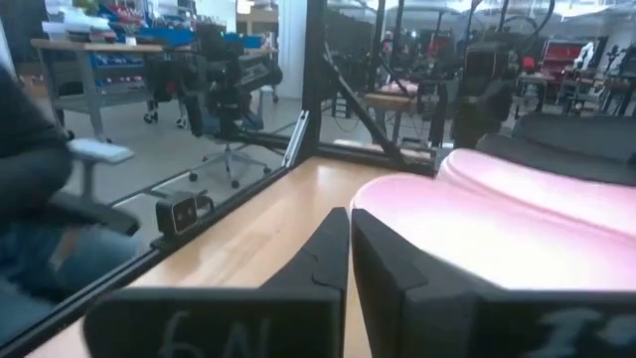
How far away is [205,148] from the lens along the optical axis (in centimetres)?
333.8

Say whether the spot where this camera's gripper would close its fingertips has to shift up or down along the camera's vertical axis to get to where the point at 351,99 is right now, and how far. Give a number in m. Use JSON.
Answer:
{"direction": "up", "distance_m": 0.191}

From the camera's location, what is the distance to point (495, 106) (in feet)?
1.57

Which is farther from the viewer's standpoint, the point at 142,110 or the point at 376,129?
the point at 142,110

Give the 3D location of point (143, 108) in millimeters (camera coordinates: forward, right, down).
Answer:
(4685, -2530, -1003)

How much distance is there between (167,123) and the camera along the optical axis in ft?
14.12

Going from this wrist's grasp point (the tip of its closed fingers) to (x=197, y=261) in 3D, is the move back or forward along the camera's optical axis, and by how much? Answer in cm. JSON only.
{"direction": "forward", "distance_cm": 28.4}

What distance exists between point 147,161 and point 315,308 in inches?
129.41

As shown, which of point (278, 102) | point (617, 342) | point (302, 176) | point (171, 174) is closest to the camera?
point (617, 342)

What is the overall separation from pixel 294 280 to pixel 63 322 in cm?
35.1

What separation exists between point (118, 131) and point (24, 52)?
1.11 meters

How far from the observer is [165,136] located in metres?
3.69

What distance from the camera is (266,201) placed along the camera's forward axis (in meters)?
0.55

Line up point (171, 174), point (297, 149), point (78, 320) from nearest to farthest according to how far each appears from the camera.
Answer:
point (78, 320), point (297, 149), point (171, 174)

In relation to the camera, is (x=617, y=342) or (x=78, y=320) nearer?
(x=617, y=342)

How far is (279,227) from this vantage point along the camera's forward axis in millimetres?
477

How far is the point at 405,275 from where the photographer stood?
0.07 metres

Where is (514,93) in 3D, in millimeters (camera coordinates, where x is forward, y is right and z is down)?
(492, 303, -129)

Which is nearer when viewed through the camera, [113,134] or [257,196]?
[257,196]

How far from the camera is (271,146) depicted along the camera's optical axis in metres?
0.84

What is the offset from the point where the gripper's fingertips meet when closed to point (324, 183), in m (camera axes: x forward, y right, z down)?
(0.534, 0.004, -0.007)

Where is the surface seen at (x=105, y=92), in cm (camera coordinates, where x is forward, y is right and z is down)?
(378.0, -249.4, -100.0)

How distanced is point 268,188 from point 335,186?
0.13m

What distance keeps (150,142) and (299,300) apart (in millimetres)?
3883

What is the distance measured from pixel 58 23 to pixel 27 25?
418 millimetres

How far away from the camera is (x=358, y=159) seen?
2.494ft

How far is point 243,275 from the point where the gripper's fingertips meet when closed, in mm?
294
